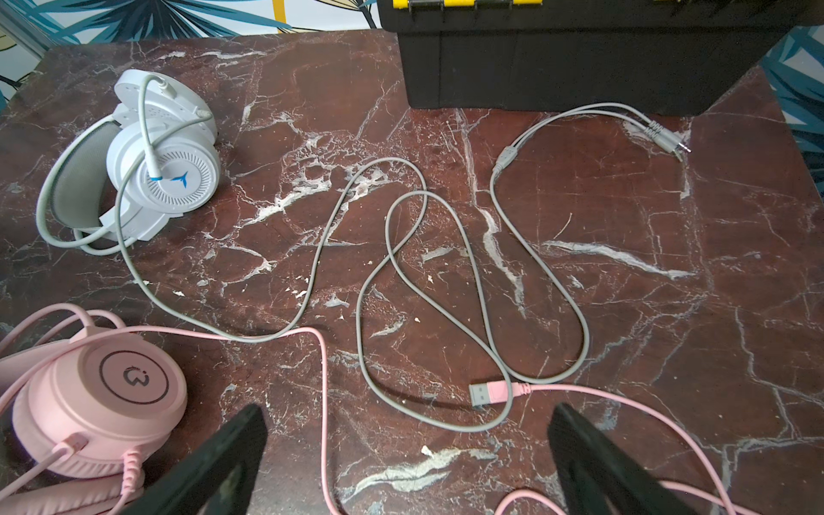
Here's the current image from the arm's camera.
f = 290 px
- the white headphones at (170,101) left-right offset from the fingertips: Left: 9.9 in
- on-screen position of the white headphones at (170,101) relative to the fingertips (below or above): Above
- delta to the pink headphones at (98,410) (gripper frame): Left: 8.3 in, down: 3.7 in, forward: 2.9 in
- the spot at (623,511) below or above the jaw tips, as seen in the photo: Below
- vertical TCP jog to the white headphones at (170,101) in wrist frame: Up: 3.3 in
